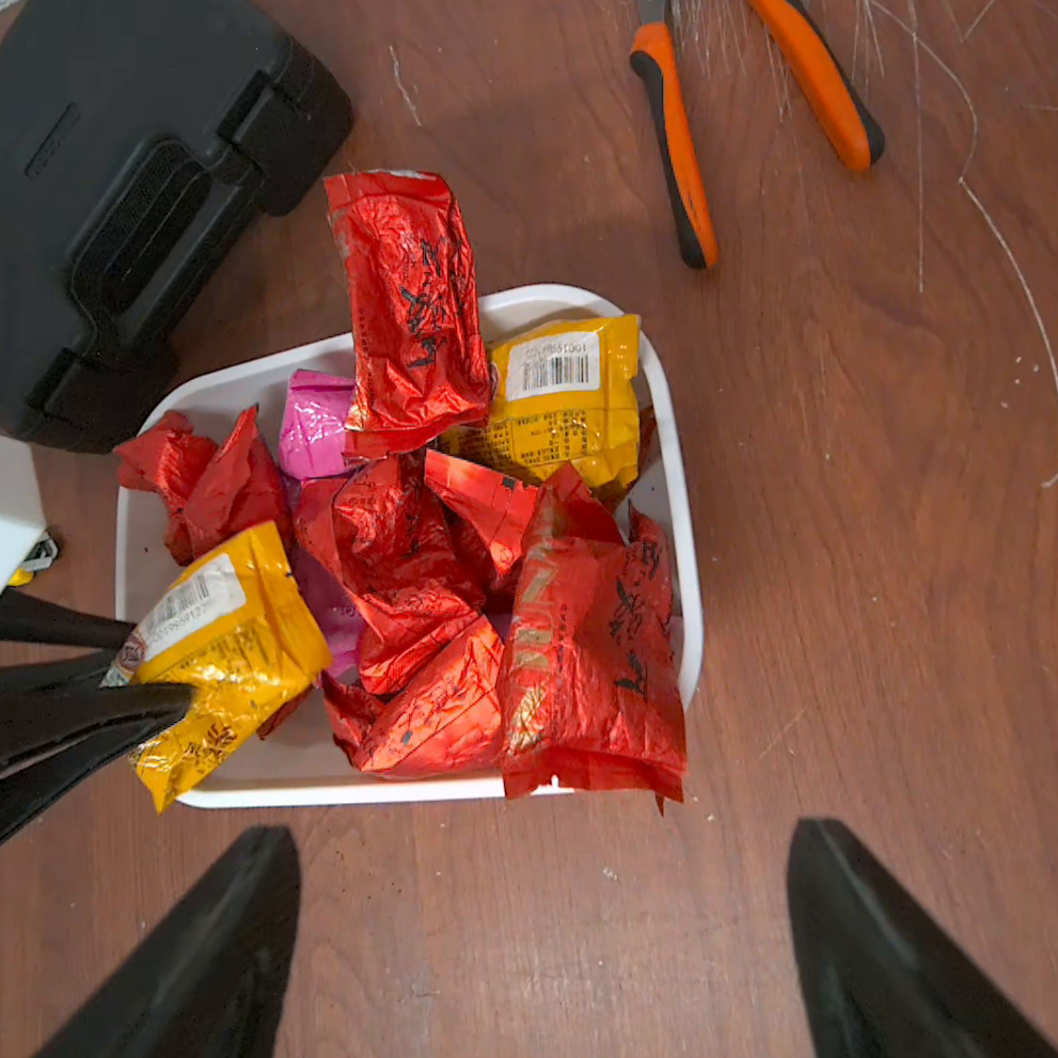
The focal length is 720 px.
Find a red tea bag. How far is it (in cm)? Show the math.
Location: (421, 357)
Opposite edges: (352, 317), (477, 307)
Apparent size = √((477 - 352)² + (317 - 307)²) = 125 px
True size ≈ 4.4 cm
Distance = focal length · true size / apparent size = 720 · 4.4 / 125 = 25.3 cm
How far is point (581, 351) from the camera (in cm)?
23.8
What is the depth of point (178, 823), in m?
0.36
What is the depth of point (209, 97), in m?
0.34
